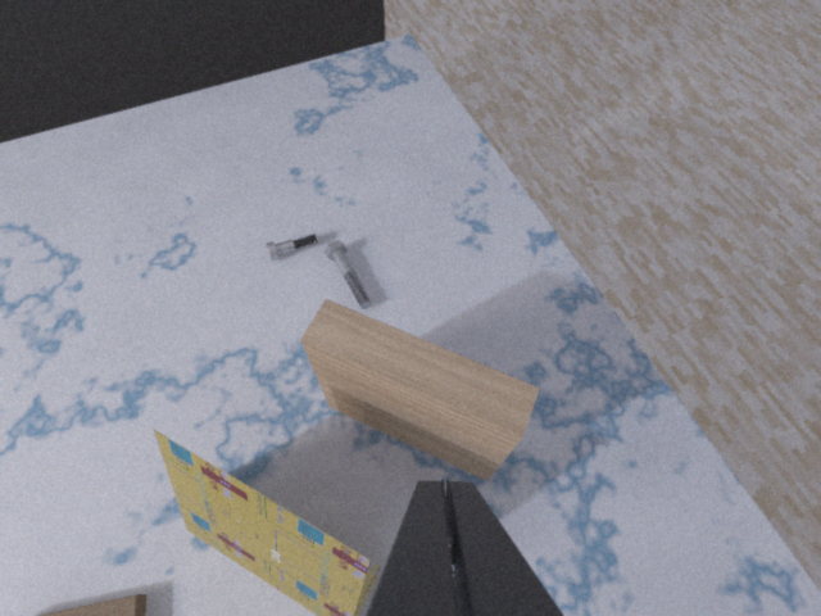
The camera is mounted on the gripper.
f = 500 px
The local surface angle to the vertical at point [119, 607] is 90 degrees.
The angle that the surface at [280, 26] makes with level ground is 90 degrees.
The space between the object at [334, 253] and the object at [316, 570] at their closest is 5.7 inches.
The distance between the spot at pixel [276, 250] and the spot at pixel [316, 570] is 9.5 inches.
